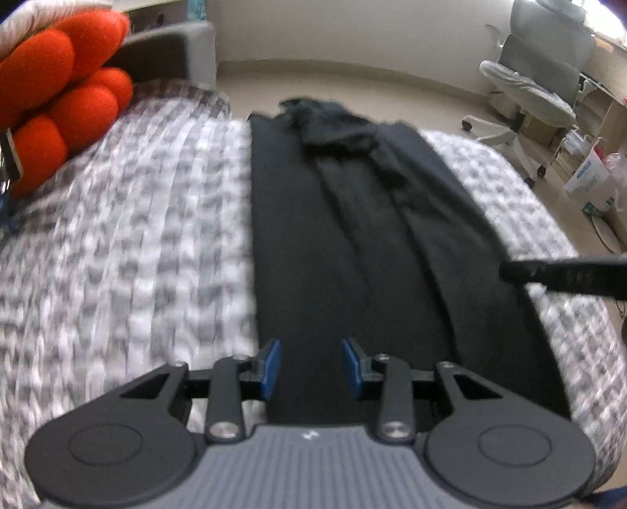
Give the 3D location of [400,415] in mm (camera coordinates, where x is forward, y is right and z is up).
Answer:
(65, 23, -35)

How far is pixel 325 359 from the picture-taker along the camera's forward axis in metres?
0.17

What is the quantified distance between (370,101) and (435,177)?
1.43 meters

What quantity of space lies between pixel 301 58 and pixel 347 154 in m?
1.87

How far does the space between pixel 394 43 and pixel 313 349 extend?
2135mm

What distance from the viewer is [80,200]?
23.9 centimetres

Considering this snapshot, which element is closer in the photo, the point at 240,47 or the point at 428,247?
the point at 428,247

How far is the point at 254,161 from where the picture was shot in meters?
0.28

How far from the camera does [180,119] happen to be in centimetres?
41.7

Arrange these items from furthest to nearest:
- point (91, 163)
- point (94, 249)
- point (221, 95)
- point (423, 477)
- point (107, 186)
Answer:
point (221, 95) > point (91, 163) > point (107, 186) > point (94, 249) > point (423, 477)

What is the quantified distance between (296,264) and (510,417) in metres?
0.16

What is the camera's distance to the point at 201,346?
0.17 meters

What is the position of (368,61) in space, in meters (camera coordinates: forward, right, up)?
(1.590, 0.404, 1.470)

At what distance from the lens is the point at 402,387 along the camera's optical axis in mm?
81

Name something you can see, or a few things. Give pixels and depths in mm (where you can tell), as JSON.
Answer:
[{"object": "bed", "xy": [137, 254], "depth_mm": 207}, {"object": "garment", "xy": [353, 242], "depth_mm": 225}, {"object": "chair", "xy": [537, 78]}]

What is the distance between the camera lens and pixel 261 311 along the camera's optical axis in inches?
7.30

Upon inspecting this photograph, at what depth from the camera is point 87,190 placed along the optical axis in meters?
0.24

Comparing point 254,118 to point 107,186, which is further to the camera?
point 254,118
